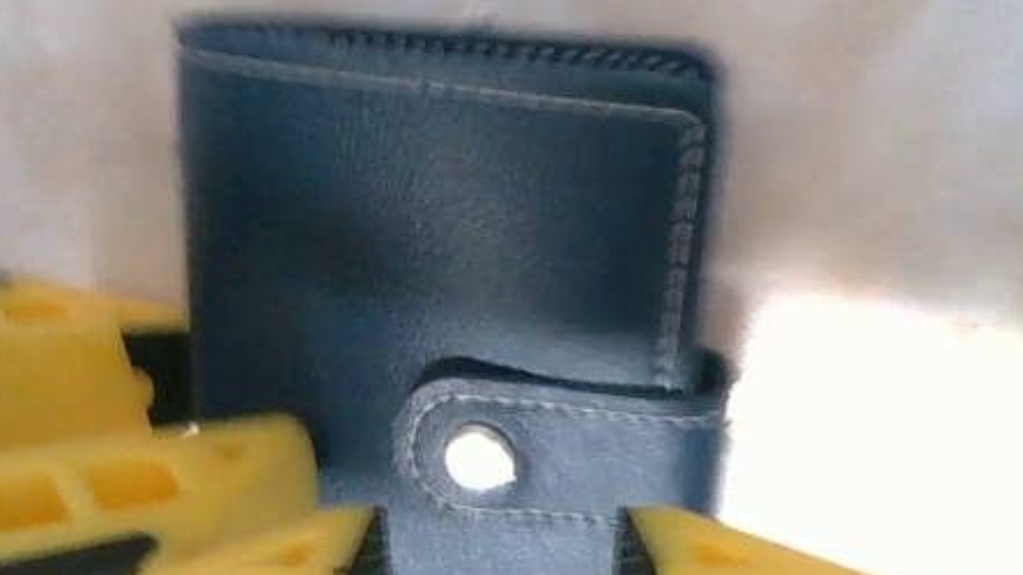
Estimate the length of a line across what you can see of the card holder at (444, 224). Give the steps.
Actual size ≈ 8.0 cm
Edges: (194, 386), (721, 377)
Apparent size = √((721 − 194)² + (386 − 377)²) = 527 px
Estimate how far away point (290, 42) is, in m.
0.122
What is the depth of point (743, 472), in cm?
13.4
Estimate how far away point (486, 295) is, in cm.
12.0
